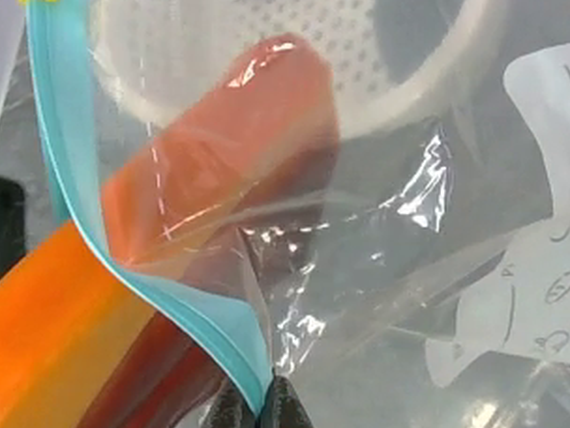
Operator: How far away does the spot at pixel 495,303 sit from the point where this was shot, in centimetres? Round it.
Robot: 32 centimetres
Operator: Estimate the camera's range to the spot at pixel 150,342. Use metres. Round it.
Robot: 0.16 metres
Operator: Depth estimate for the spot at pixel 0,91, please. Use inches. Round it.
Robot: 25 inches
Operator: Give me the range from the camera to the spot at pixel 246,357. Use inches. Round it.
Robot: 5 inches
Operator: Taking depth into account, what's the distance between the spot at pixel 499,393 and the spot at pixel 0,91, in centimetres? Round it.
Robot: 50 centimetres
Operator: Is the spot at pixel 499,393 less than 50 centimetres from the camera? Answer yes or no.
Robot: Yes
